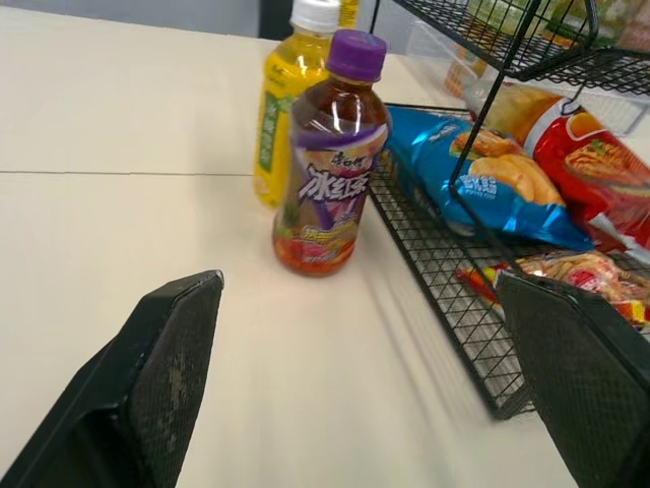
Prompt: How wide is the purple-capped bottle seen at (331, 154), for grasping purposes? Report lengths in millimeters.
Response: approx. 48mm

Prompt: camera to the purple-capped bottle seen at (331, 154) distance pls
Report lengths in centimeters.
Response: approx. 21.8cm

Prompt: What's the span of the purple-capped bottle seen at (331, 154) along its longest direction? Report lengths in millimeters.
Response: approx. 154mm

